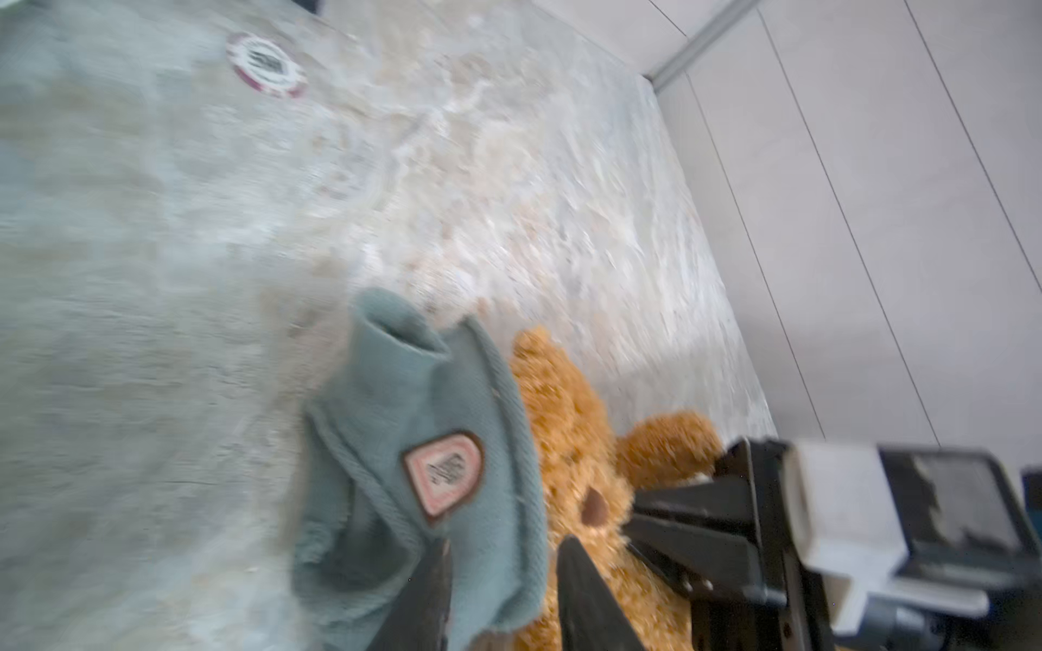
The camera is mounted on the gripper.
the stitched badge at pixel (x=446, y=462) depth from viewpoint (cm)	16.1
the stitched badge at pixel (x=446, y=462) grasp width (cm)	3.2
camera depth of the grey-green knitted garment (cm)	16.4
